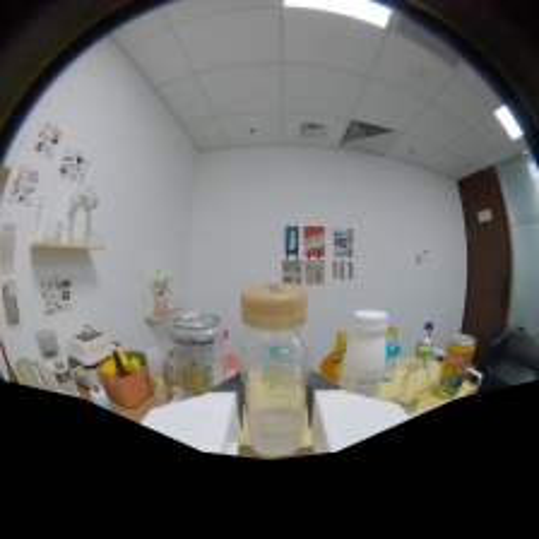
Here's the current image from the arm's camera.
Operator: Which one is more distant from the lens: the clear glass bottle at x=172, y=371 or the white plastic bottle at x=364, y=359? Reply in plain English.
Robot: That would be the clear glass bottle.
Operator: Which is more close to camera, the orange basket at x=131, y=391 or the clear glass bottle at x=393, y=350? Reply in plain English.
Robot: the clear glass bottle
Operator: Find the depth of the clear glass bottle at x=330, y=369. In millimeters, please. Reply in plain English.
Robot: The camera is 298 mm from the clear glass bottle at x=330, y=369.
